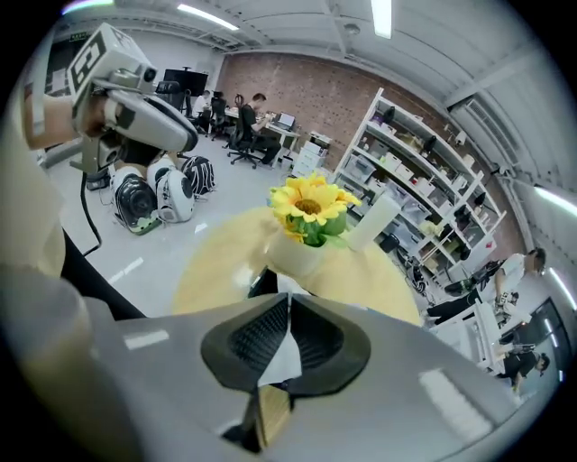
Question: Could you estimate how far the surface at (x=195, y=170) is from the camera? Answer in metres. Tell me briefly.
Answer: That's 1.08 m.

Question: Checking: how far is the surface at (x=208, y=131) from my camera right now? Answer in metres. Tell me briefly.
Answer: It's roughly 3.02 m from the lens.

Question: Say which is more distant from the camera: the surface at (x=305, y=161) or the surface at (x=239, y=134). Tell me briefly.
Answer: The surface at (x=305, y=161) sits farther back.

Question: the depth at the surface at (x=344, y=273)? Answer in metres. Tell me briefly.
Answer: Roughly 0.31 m.

